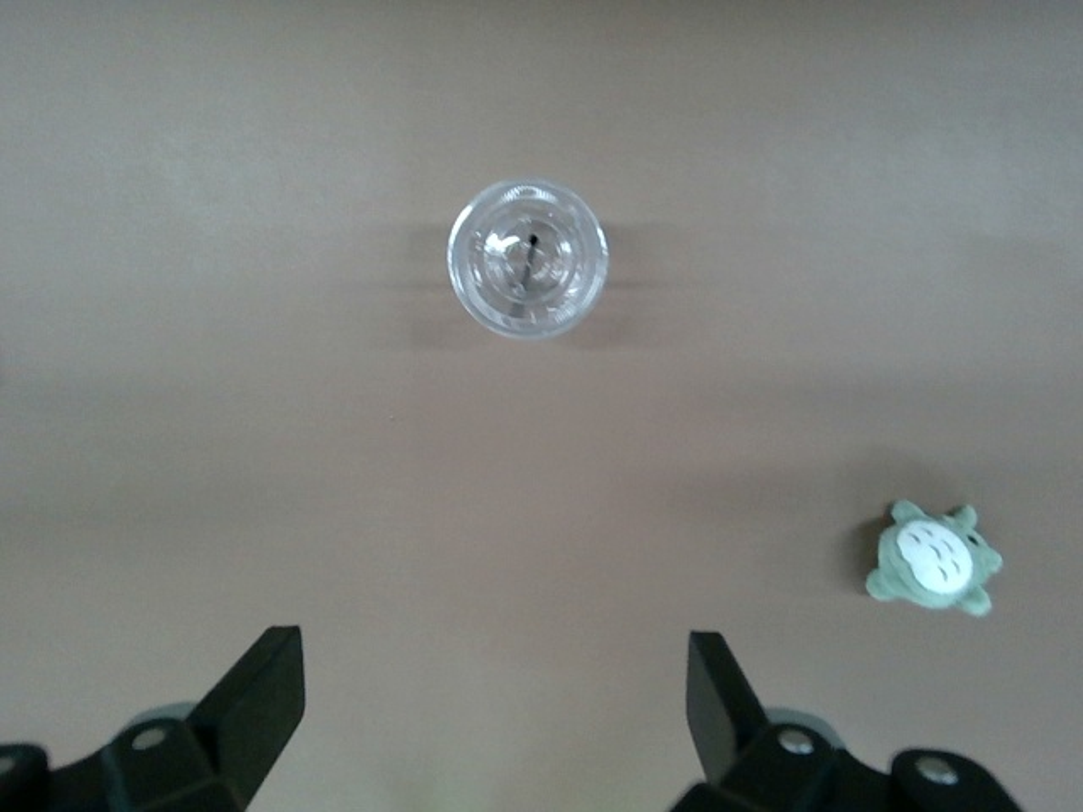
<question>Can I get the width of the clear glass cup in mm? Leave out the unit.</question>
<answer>101</answer>
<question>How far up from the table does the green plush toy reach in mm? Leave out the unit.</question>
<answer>73</answer>
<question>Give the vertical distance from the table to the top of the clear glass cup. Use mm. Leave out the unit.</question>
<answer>145</answer>
